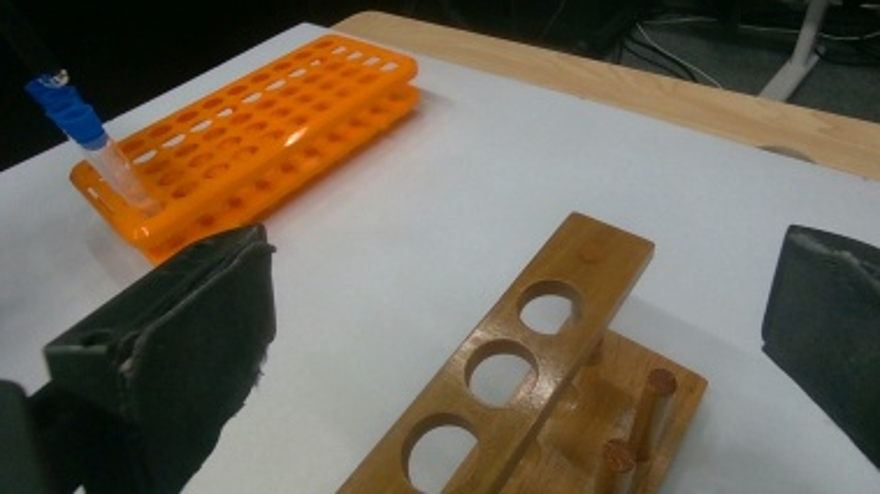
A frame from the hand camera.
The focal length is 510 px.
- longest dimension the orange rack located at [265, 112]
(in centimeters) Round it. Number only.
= 24
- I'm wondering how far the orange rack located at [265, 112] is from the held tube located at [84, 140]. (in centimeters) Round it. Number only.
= 13
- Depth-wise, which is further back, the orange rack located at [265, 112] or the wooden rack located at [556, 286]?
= orange rack
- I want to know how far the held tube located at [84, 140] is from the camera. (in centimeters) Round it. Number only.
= 26
